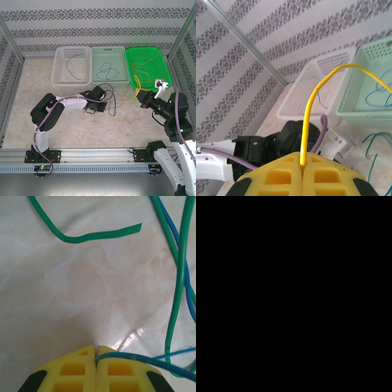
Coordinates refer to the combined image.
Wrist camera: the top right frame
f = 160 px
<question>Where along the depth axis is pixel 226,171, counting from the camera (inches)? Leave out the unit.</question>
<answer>11.0</answer>
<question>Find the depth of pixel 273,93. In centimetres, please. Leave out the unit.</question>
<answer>104.3</answer>
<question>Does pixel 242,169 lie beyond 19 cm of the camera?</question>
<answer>Yes</answer>
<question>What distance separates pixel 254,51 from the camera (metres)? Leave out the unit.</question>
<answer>0.957</answer>
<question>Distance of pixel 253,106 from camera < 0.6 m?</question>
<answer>No</answer>
